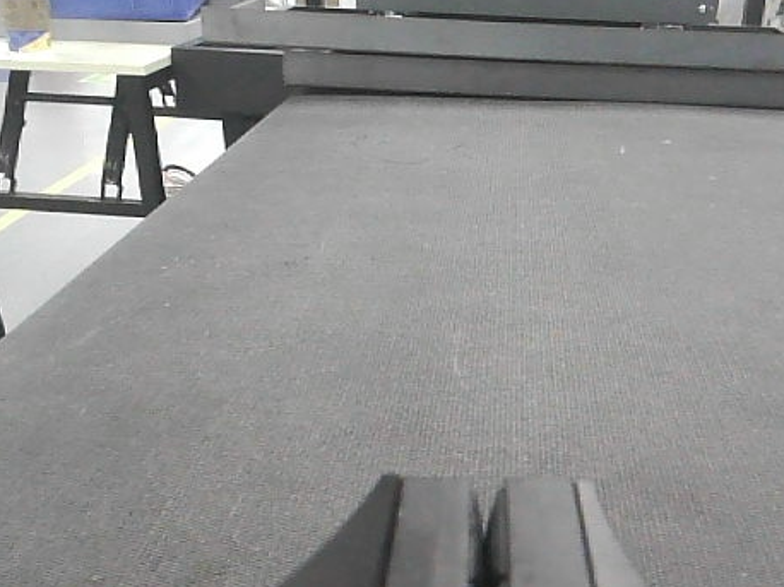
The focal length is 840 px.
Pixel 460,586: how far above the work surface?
13.5cm
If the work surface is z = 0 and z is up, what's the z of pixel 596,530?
13.1cm
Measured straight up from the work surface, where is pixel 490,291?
0.0cm
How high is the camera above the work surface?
19.8cm
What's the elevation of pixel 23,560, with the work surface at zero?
0.0cm
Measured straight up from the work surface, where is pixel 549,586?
13.3cm
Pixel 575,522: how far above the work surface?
13.1cm
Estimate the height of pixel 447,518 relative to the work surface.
13.3cm
